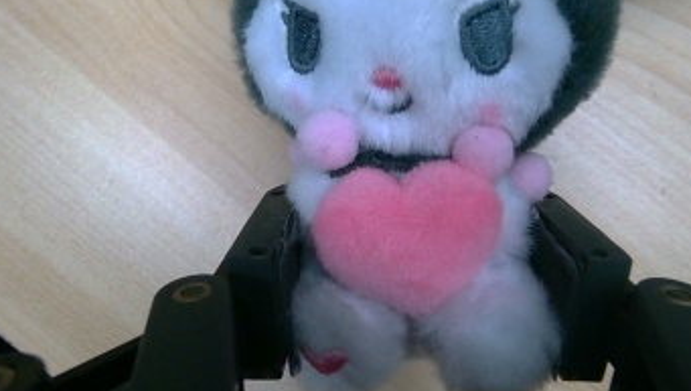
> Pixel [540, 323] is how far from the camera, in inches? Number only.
2.6
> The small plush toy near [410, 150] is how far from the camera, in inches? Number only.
2.4
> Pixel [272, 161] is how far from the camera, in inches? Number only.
6.3
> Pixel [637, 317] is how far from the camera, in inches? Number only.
2.4
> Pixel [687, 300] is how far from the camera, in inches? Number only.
2.4
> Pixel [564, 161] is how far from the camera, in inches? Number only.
6.0
